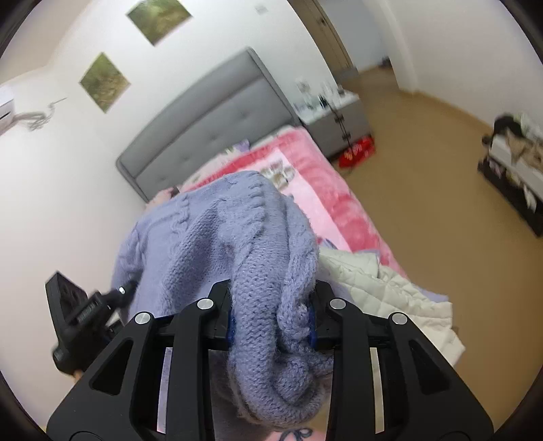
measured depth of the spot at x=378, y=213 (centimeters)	113.3
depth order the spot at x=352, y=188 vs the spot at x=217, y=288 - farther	spot at x=352, y=188
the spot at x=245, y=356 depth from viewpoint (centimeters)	7.1
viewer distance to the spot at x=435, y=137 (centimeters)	116.6
